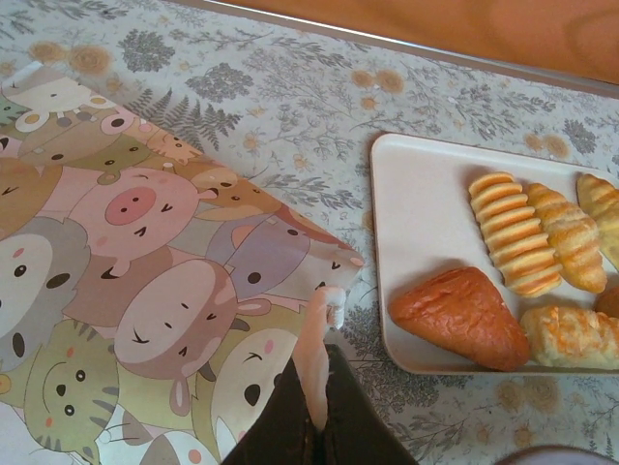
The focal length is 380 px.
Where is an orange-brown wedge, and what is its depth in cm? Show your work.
Pixel: (456, 315)
Opposite edges: (414, 286), (527, 341)
Span in pixels = √((527 − 414)² + (341 − 286)²) = 126 px
Real span ≈ 12.5 cm
Depth = focal length × real span / span in pixels = 380 × 12.5 / 126 = 37.7 cm
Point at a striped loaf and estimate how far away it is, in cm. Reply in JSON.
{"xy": [513, 232], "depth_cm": 40.6}
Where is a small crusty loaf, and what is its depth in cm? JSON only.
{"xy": [572, 334], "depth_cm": 36.5}
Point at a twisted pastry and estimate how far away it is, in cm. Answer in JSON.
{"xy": [572, 239], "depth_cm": 41.9}
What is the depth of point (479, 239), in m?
0.43
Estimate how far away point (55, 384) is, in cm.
17.2
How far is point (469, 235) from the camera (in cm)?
43.5
